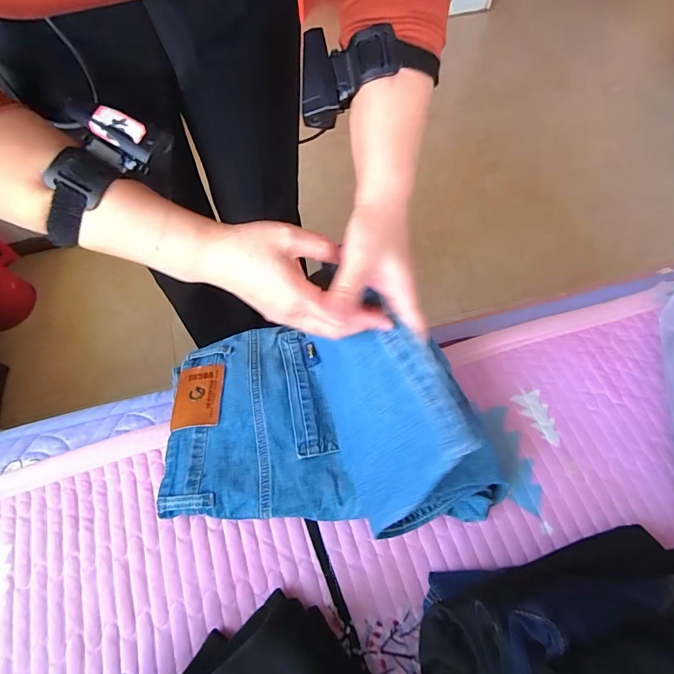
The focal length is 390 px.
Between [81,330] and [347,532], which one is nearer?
[347,532]

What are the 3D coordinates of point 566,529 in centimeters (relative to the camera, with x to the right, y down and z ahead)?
(22.7, 19.1, 39.0)

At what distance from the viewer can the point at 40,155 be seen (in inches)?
10.27

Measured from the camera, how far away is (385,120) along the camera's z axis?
30.7cm

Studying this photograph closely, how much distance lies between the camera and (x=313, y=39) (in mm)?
321

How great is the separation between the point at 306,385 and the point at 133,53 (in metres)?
0.383

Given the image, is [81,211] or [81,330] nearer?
[81,211]

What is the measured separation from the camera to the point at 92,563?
371mm

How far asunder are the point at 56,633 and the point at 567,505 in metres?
0.490

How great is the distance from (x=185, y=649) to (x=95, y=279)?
106.7 cm

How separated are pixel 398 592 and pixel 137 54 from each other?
586 millimetres

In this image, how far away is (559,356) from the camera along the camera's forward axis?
0.467 m

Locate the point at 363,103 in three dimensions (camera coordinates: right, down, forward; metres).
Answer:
(0.021, -0.188, 0.318)

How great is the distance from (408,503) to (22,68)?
1.674 feet

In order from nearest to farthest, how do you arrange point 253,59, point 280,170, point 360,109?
1. point 360,109
2. point 253,59
3. point 280,170

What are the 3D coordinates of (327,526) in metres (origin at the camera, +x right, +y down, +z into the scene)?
(-0.010, 0.187, 0.388)

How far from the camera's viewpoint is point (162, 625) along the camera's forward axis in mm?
350

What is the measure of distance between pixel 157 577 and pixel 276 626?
140 millimetres

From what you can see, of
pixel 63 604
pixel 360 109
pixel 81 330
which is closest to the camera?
pixel 360 109

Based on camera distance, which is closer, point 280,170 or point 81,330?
point 280,170

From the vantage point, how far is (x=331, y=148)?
50.40 inches

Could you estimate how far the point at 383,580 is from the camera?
36.8 centimetres

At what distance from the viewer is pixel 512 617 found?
26.8 centimetres
